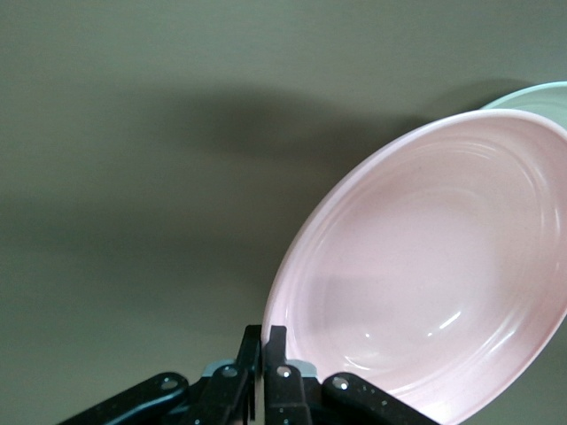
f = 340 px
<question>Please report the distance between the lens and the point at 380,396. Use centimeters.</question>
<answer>10.3 cm</answer>
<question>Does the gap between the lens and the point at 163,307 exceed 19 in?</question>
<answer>no</answer>
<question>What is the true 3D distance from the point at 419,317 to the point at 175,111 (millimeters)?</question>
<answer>195 mm</answer>
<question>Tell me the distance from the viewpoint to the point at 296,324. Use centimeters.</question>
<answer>18.1 cm</answer>
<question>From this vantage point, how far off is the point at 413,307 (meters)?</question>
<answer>0.199 m</answer>
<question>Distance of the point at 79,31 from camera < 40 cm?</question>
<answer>yes</answer>
